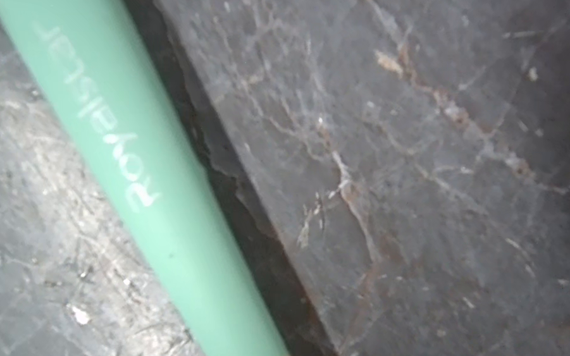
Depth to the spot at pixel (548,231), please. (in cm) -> Maybe 9.1 centimeters.
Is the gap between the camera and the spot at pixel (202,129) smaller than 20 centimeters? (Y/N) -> Y
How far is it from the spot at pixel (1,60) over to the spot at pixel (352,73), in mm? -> I get 75 millimeters.
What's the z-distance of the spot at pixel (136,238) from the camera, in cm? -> Somewhere near 8.3 centimeters.
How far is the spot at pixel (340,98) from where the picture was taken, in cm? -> It's about 9.3 centimeters away.
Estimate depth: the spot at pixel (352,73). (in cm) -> 9.2 centimeters.
